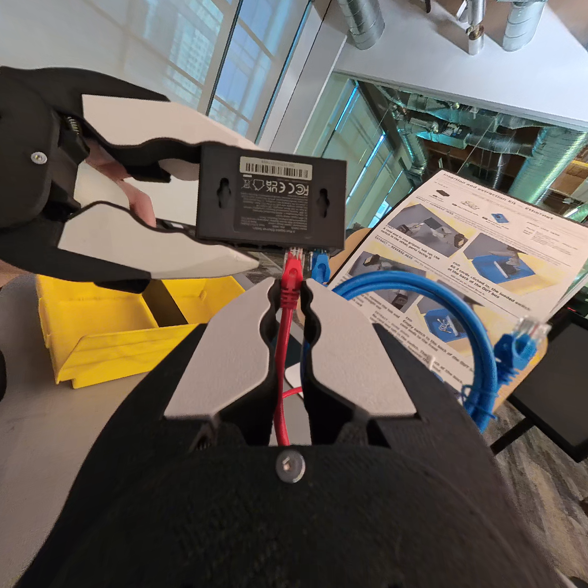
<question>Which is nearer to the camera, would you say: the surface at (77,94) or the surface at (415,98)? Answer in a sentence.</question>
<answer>The closer one is the surface at (77,94).</answer>
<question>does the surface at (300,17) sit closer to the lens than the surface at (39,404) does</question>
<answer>No</answer>
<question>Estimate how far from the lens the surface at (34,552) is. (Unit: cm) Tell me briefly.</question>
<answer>Depth: 20.0 cm.</answer>
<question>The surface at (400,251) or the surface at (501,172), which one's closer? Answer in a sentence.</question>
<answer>That's the surface at (400,251).</answer>
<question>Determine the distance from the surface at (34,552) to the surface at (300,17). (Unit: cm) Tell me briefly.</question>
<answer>412.1 cm or so.</answer>
